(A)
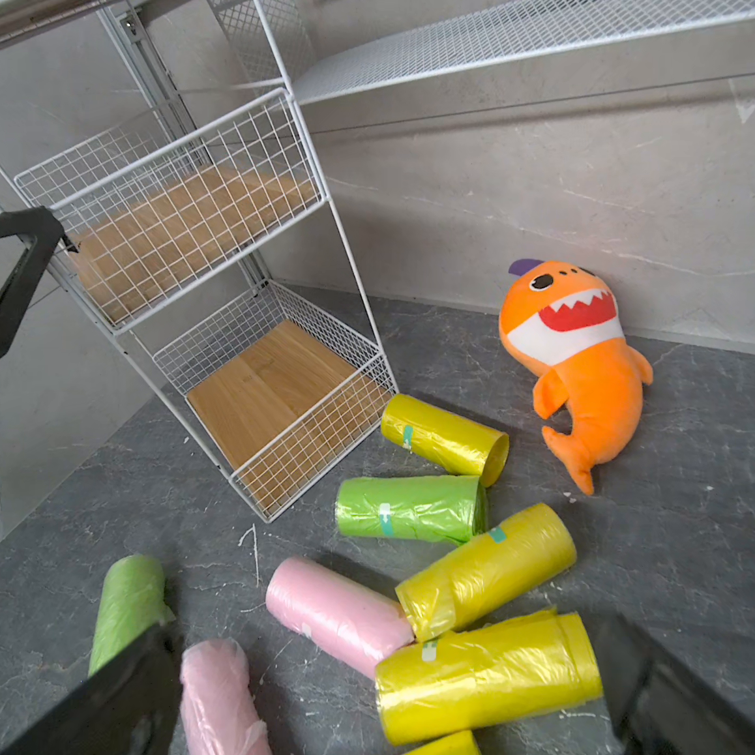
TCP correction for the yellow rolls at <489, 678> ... right 6 centimetres, down 19 centimetres
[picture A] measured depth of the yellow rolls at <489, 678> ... 28 centimetres
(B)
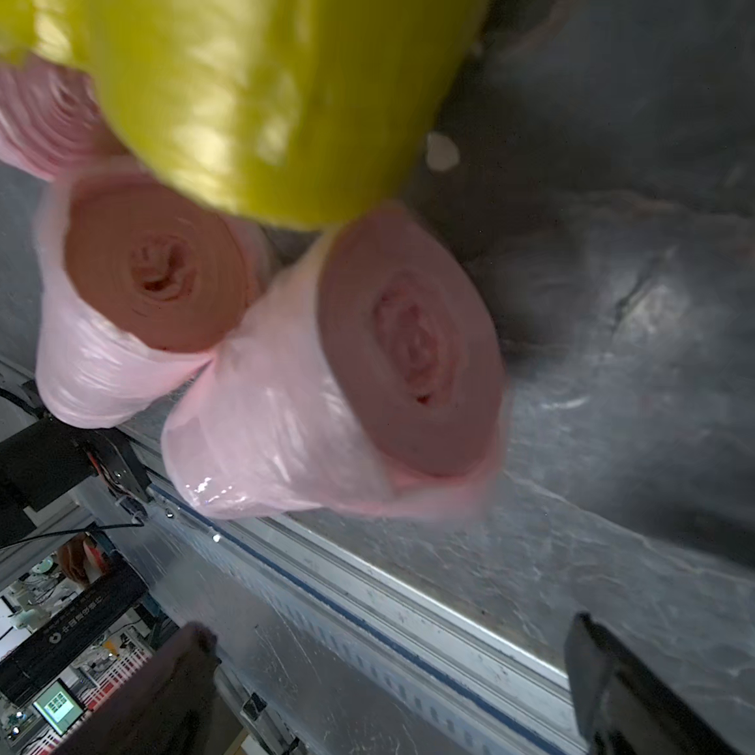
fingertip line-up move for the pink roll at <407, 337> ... right 0 centimetres, up 6 centimetres
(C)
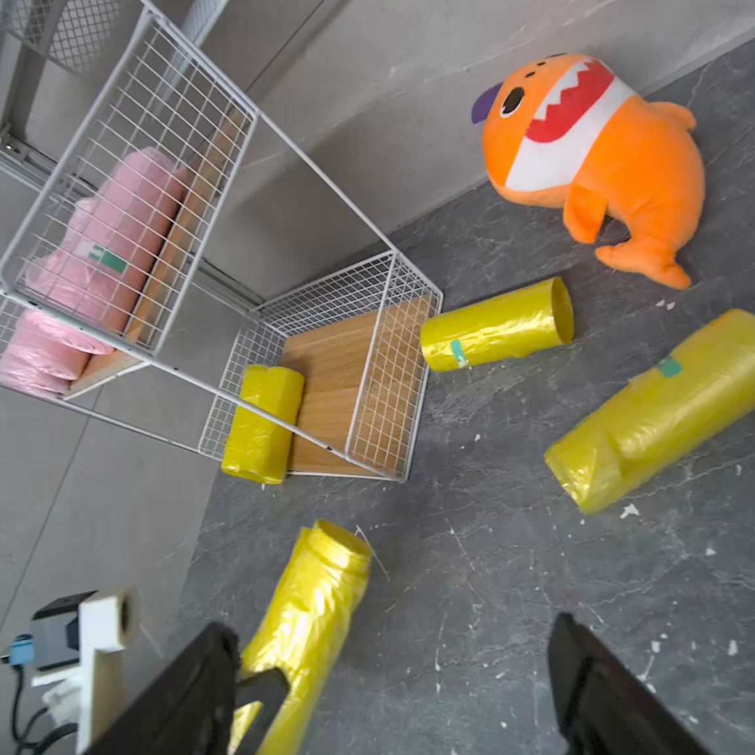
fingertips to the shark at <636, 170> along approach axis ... 29 centimetres
